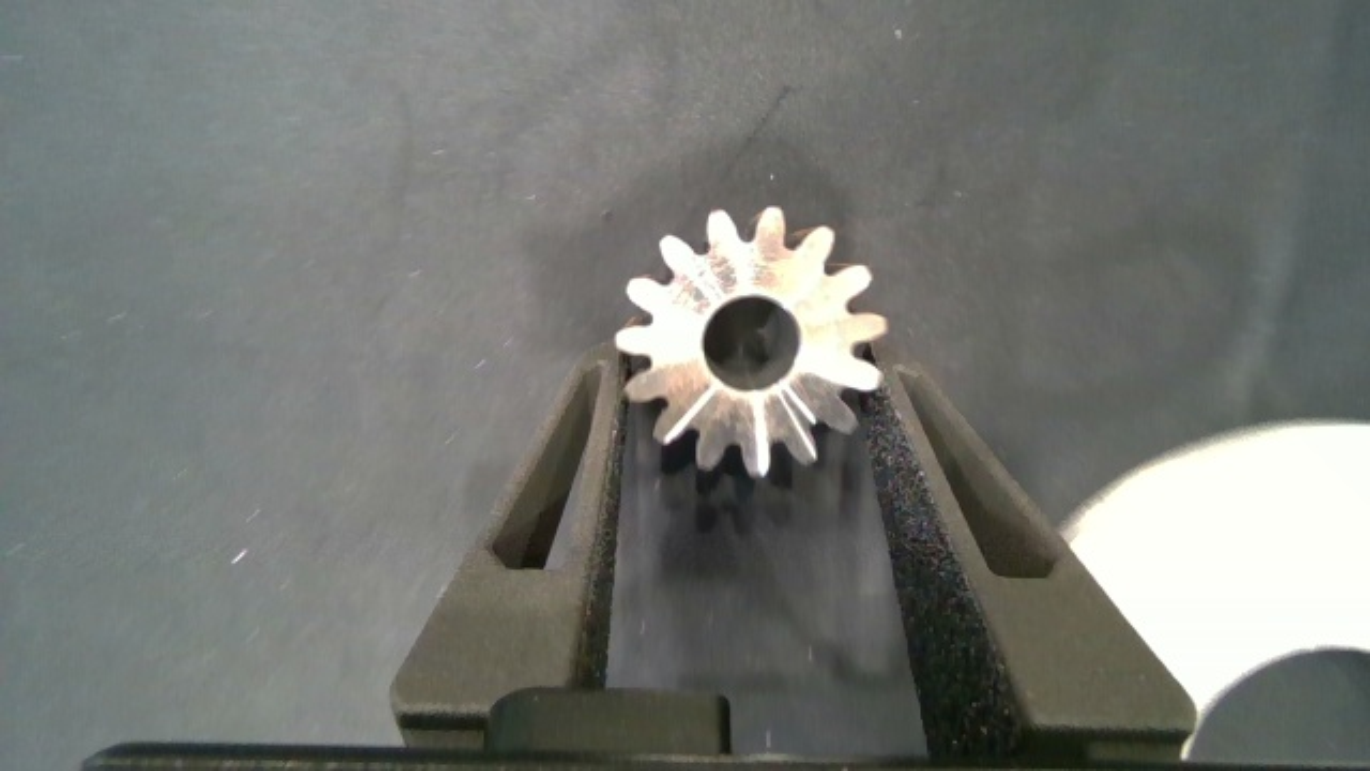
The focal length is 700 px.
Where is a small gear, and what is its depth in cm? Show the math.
Position in the image: (754, 354)
Edge pixels: (734, 445), (772, 208)
Span in the image = √((772 - 734)² + (445 - 208)²) = 240 px
Physical span ≈ 4.0 cm
Distance = focal length × physical span / span in the image = 700 × 4.0 / 240 = 11.7 cm
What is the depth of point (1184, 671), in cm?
13.9
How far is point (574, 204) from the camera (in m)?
0.131
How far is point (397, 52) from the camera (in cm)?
12.6
